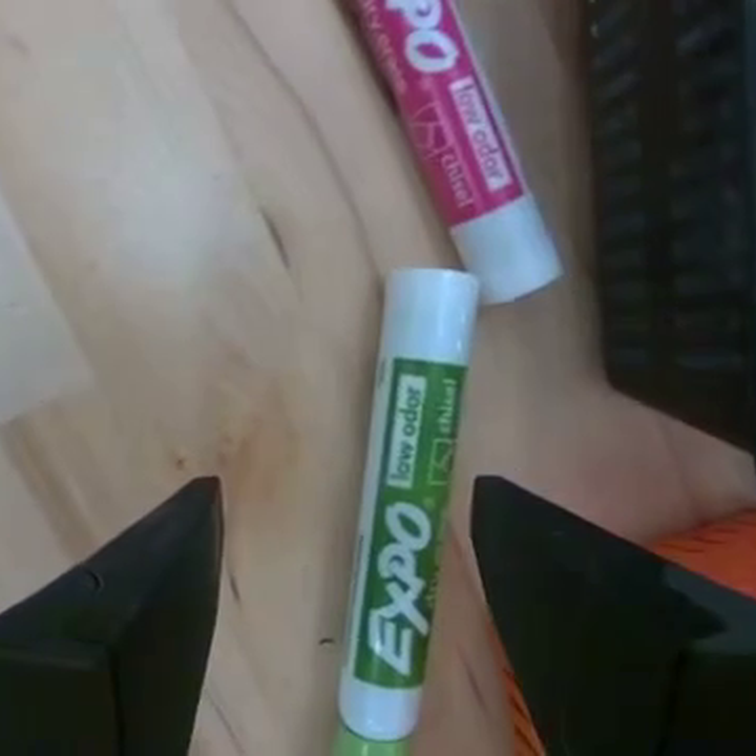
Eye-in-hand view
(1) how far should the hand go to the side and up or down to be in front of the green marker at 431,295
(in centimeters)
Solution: 1.8 centimetres to the right; 2.5 centimetres up.
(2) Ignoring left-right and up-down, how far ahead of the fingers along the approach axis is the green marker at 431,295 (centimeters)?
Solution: 3.3 centimetres.
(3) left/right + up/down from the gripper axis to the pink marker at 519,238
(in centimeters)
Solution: 3.6 centimetres to the right; 3.5 centimetres up.
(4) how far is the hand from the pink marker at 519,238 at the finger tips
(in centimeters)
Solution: 6.4 centimetres.
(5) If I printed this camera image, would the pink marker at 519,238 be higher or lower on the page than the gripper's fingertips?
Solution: Higher.
